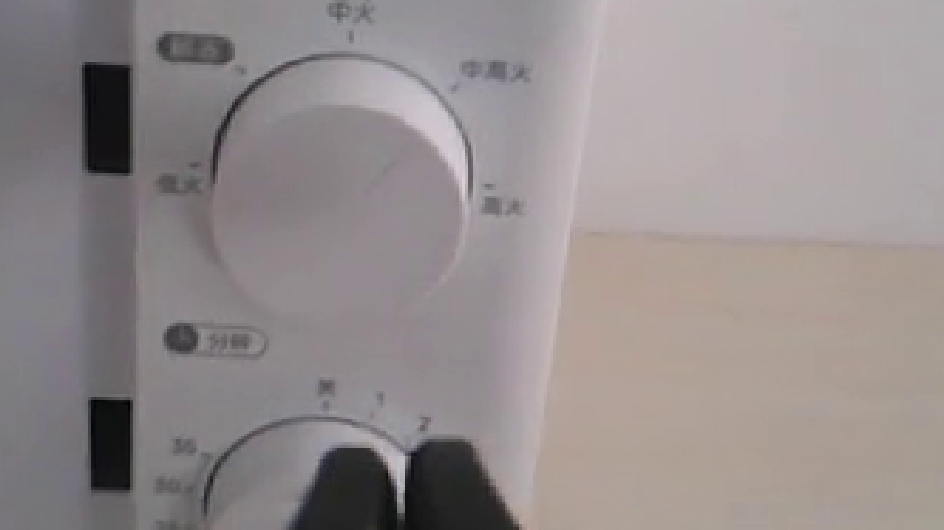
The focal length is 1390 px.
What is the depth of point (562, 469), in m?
0.488
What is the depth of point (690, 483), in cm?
48.5
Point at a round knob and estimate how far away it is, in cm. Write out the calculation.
Location: (338, 202)
Opposite edges: (340, 58), (340, 316)
Size in pixels = 316 − 58 = 258 px
Actual size ≈ 4.5 cm
Distance = focal length × actual size / size in pixels = 1390 × 4.5 / 258 = 24.2 cm
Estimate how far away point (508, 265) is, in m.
0.255
